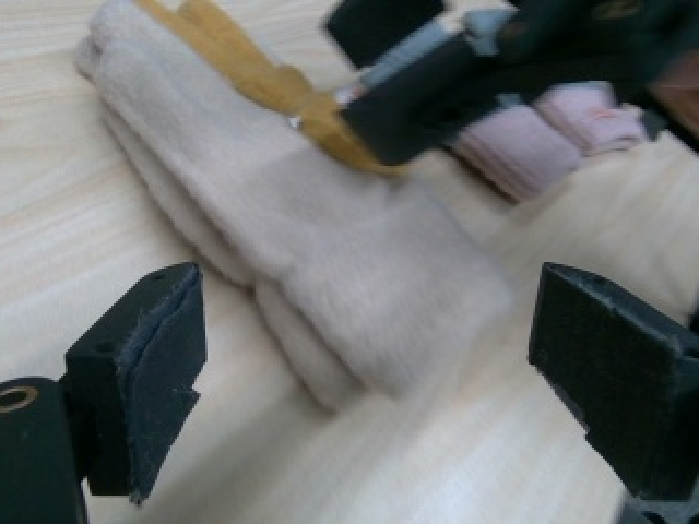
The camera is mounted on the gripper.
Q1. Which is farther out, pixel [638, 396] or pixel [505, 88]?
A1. pixel [505, 88]

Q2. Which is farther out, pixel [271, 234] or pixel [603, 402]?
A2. pixel [271, 234]

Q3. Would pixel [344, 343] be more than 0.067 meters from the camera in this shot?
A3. yes

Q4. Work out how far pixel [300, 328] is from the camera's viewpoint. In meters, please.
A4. 0.153 meters

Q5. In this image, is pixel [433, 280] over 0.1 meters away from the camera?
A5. yes

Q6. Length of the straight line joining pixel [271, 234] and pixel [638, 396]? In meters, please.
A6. 0.107 meters

